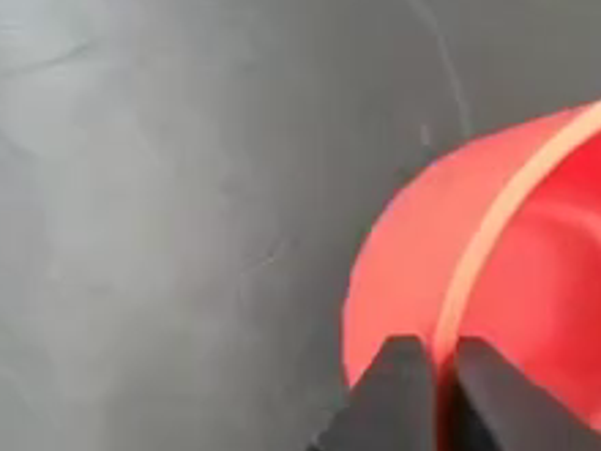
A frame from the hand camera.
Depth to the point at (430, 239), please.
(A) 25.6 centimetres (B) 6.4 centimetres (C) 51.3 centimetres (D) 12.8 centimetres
(D)
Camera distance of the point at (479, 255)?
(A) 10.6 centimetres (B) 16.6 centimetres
(A)
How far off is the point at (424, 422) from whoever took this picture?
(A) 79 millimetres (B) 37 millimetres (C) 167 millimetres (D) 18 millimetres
(A)
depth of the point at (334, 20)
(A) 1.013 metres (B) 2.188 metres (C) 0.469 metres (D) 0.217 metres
(D)
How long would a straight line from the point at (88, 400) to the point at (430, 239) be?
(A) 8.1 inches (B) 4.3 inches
(B)
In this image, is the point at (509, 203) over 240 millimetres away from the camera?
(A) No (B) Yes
(A)
